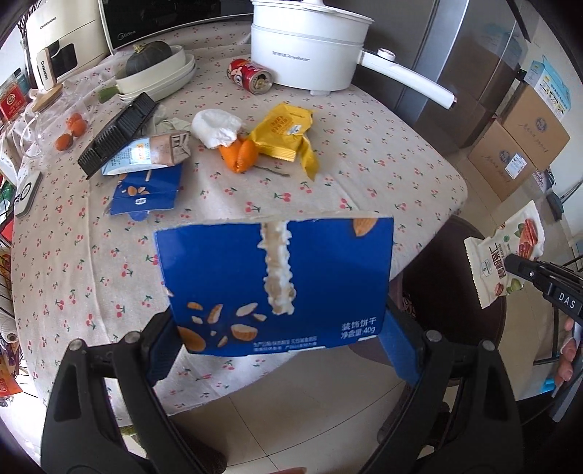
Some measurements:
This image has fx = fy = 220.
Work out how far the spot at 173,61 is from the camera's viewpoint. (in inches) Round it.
11
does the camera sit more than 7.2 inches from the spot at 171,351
no
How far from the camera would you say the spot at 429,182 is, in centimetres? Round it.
27
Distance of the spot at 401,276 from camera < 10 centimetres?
no
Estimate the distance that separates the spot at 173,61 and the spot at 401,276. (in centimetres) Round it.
49
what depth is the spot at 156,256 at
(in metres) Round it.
0.20
